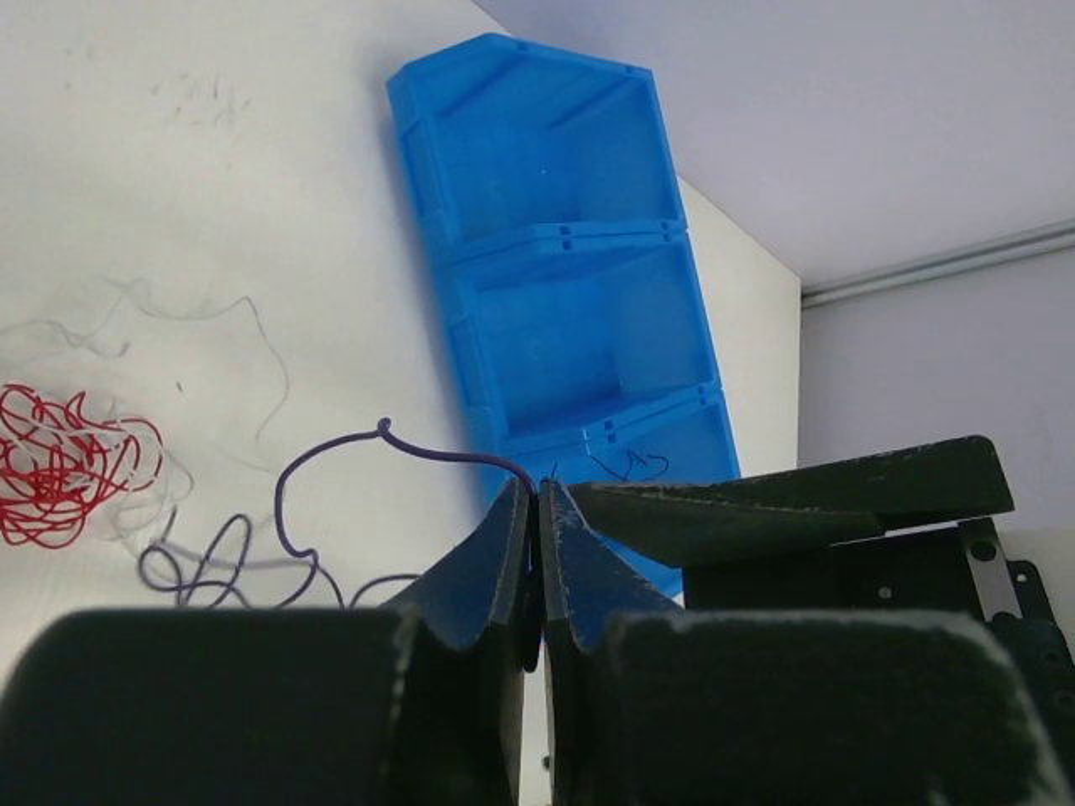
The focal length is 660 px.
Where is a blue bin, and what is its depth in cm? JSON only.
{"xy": [531, 141], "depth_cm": 63.8}
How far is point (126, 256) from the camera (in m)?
0.395
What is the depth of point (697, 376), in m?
0.630
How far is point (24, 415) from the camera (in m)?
0.353
